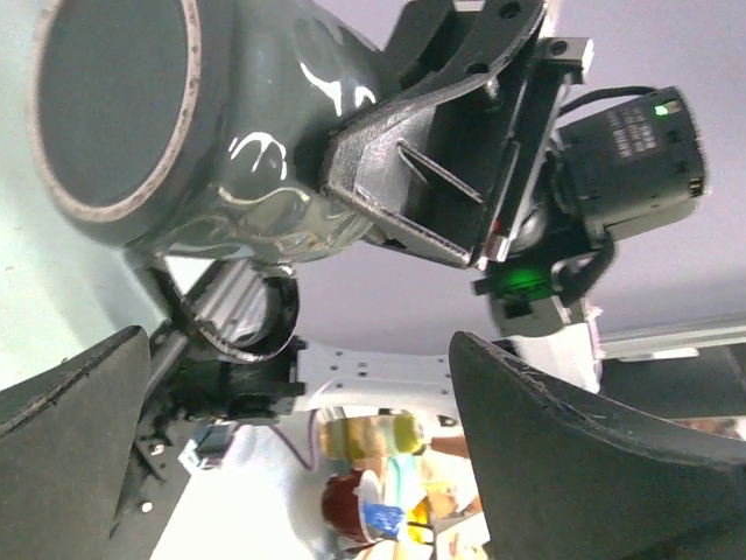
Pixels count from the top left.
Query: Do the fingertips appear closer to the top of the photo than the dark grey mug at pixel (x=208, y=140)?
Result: No.
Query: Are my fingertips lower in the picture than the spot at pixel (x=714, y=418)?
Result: No.
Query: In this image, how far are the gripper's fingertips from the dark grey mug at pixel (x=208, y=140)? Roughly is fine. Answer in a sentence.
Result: The Euclidean distance from the gripper fingertips to the dark grey mug at pixel (x=208, y=140) is 7 cm.
